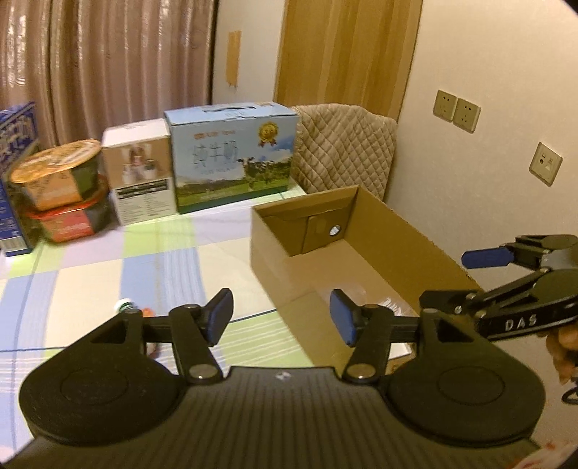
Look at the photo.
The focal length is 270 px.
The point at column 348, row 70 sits 0.664 metres from the camera.
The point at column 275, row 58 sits 0.593 metres from the camera.
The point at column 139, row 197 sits 0.474 metres from the camera.
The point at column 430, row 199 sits 0.823 metres from the camera.
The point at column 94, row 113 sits 1.021 metres from the camera.
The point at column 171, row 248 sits 0.461 metres from the camera.
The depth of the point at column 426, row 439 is 0.035 metres.
